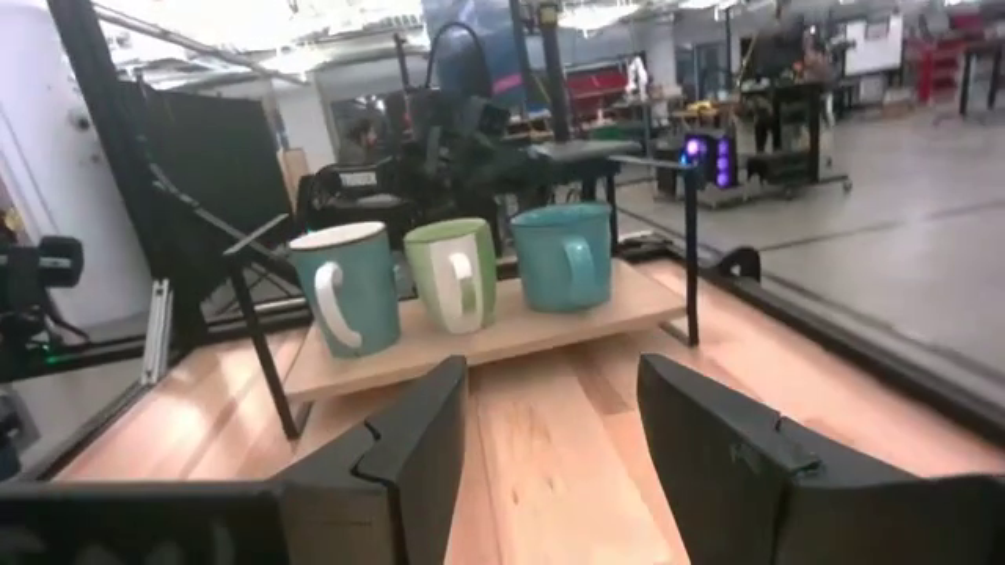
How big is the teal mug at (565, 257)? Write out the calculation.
True span ≈ 9.5 cm
Endpoints: (518, 263), (610, 253)
Span in the image = √((610 − 518)² + (263 − 253)²) = 93 px
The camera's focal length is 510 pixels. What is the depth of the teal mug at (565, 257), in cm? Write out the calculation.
Depth = focal length × true span / span in the image = 510 × 9.5 / 93 = 52.1 cm
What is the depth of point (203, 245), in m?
0.731
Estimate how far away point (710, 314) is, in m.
0.584
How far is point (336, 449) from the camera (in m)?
0.066
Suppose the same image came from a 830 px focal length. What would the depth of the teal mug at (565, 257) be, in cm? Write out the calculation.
Depth = focal length × true span / span in the image = 830 × 9.5 / 93 = 84.8 cm
